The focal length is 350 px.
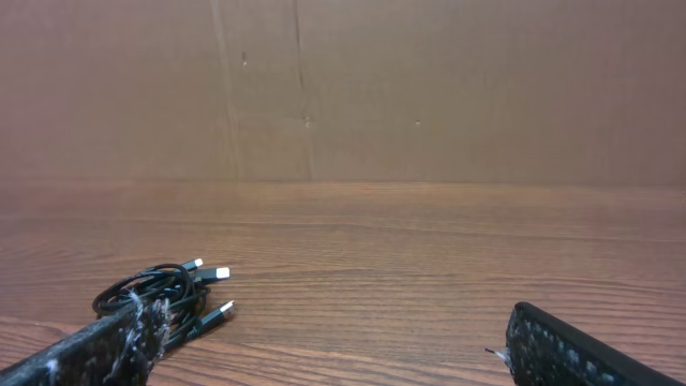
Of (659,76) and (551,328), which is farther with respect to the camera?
(659,76)

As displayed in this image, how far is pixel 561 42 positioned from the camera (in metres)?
0.501

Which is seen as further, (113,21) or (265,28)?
(113,21)

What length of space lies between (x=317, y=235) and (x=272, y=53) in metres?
0.318

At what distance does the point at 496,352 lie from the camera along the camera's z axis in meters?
0.296

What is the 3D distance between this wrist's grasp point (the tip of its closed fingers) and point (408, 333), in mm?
254

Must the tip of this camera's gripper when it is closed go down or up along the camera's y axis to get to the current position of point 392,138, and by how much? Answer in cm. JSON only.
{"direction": "up", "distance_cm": 12.6}

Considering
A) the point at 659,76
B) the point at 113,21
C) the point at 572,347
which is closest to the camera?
the point at 572,347

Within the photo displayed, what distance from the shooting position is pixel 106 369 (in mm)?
70

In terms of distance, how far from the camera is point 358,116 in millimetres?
598

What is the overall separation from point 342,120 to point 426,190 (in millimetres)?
187

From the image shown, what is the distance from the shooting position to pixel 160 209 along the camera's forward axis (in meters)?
0.593

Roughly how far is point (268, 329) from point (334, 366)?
7.8cm

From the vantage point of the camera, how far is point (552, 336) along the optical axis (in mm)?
76

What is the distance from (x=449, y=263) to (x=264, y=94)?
1.371ft

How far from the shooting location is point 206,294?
36.7 cm

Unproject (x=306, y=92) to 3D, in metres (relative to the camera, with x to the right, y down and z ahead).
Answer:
(-0.058, -0.170, 0.598)

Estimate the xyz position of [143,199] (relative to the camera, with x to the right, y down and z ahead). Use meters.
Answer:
(-0.361, 0.015, 0.635)

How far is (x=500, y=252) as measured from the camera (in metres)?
0.422

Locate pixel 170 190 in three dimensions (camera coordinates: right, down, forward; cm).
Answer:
(-32.3, -0.2, 66.3)

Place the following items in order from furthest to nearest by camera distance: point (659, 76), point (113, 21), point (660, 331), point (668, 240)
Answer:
point (113, 21) > point (659, 76) > point (668, 240) > point (660, 331)

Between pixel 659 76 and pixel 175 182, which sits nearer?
pixel 659 76

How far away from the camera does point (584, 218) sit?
48.2 cm

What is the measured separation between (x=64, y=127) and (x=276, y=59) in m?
0.489

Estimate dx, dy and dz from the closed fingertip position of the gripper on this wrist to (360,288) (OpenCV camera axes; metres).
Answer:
(0.023, 0.072, 0.285)

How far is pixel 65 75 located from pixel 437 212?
73.6cm

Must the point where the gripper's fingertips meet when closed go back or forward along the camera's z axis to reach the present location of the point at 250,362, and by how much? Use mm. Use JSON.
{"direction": "forward", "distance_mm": 208}
